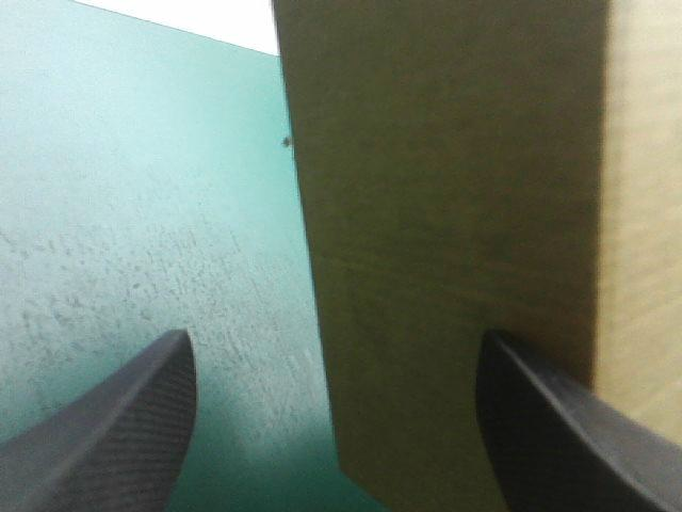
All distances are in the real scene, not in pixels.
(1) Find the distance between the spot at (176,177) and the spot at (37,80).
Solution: 145 mm
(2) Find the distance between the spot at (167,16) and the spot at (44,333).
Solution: 583 mm
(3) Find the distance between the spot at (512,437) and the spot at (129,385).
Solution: 70 mm
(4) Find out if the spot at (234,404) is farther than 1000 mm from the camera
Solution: no
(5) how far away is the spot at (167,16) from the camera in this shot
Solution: 785 mm
